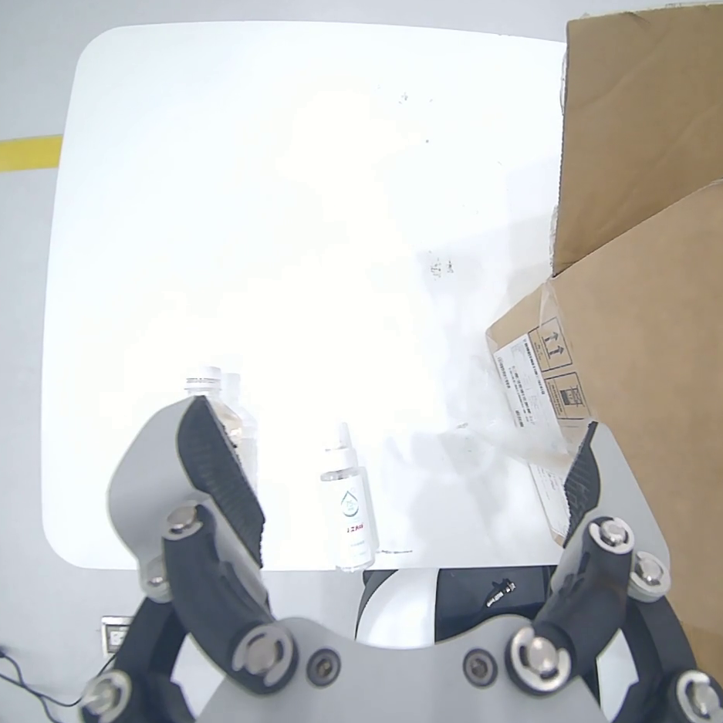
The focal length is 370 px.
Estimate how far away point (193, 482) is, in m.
0.087
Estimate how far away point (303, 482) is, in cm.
37.6
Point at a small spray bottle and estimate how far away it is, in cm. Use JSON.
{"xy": [343, 481], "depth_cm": 33.8}
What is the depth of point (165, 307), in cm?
36.9
